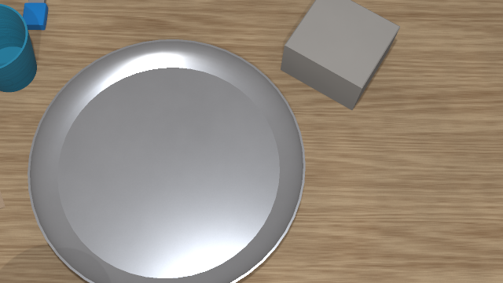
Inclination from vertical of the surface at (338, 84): 0 degrees
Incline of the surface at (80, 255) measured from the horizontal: 30 degrees
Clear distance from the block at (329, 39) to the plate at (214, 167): 2 centimetres
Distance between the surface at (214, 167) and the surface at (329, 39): 12 centimetres
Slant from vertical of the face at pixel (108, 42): 90 degrees
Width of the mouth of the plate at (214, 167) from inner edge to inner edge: 18 centimetres
